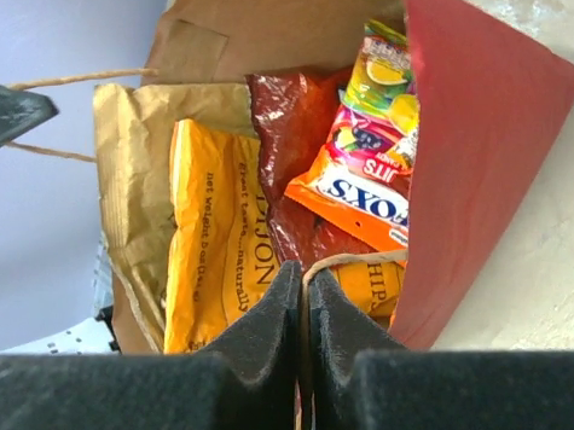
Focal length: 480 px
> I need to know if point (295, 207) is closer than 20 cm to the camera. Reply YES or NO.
NO.
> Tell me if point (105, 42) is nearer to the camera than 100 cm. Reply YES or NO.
YES.
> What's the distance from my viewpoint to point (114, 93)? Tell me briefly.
Around 33.8 cm.
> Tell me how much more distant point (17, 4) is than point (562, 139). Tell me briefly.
Point (17, 4) is 26.7 cm farther back.
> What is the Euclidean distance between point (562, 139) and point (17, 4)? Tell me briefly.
Looks like 71.9 cm.
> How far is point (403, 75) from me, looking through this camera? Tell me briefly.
It's 35.0 cm away.
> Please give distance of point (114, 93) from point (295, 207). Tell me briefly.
Roughly 15.6 cm.
